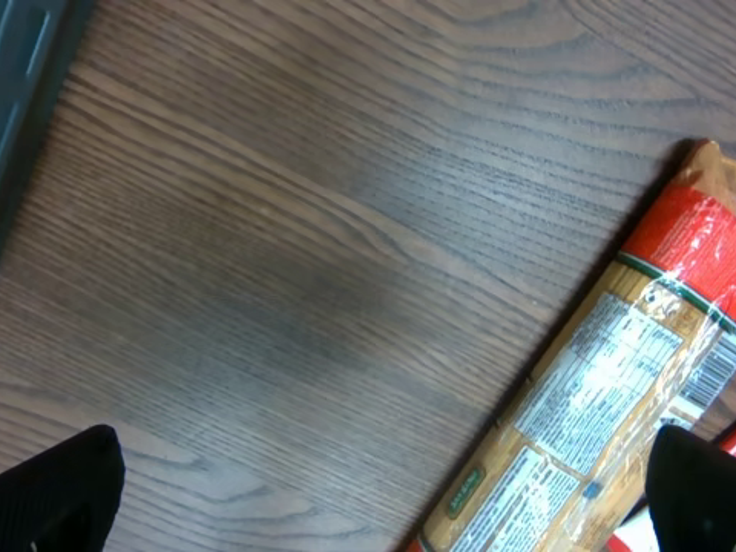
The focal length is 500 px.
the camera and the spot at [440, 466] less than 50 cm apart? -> Yep
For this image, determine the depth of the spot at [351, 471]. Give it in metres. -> About 0.276 m
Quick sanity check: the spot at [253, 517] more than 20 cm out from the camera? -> Yep
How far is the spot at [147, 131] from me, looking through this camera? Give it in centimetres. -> About 23.9 cm
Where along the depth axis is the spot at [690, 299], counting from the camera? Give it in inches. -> About 8.8 in
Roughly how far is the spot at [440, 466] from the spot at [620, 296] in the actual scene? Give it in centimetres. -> About 13.2 cm
